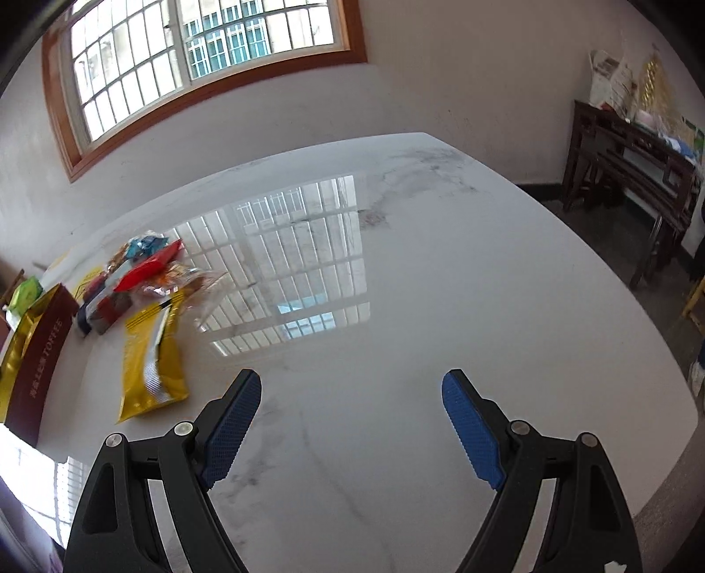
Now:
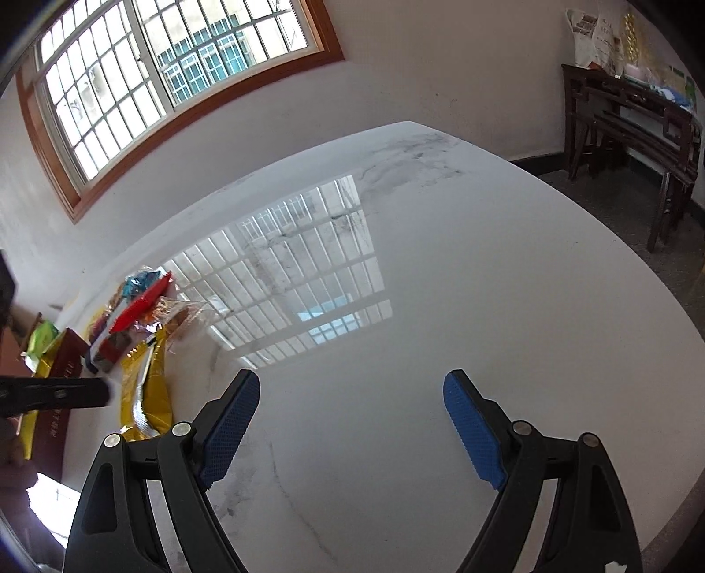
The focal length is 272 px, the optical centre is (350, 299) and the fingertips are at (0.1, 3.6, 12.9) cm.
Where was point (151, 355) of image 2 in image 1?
[166, 317]
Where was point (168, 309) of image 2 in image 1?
[183, 274]
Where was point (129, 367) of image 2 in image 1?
[134, 328]
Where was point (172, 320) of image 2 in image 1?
[189, 285]
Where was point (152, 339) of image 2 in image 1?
[167, 301]
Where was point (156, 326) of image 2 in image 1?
[170, 289]
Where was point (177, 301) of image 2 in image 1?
[192, 268]
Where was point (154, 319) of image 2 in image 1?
[168, 282]
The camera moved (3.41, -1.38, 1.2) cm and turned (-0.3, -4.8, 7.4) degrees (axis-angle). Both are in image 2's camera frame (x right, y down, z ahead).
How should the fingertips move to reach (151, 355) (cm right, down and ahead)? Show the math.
Same point in image 1: (166, 317)
Lens distortion: too large to triangulate
Estimated depth ≈ 16.5 cm
Right of the camera ≈ -15.3 cm
Down from the camera ≈ 4.3 cm
From the fingertips = (right, down, depth) - fingertips = (-15.3, 4.3, 16.5) - (0.1, 3.6, 12.9) = (-15.4, 0.7, 3.6) cm
Between the fingers? no
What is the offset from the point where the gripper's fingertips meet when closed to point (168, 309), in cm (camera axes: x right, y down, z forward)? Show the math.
Same point in image 1: (183, 274)
Lens distortion: too large to triangulate
Estimated depth ≈ 21.4 cm
Right of the camera ≈ -17.1 cm
Down from the camera ≈ 0.9 cm
From the fingertips = (right, down, depth) - fingertips = (-17.1, 0.9, 21.4) - (0.1, 3.6, 12.9) = (-17.2, -2.7, 8.5) cm
Between the fingers? no
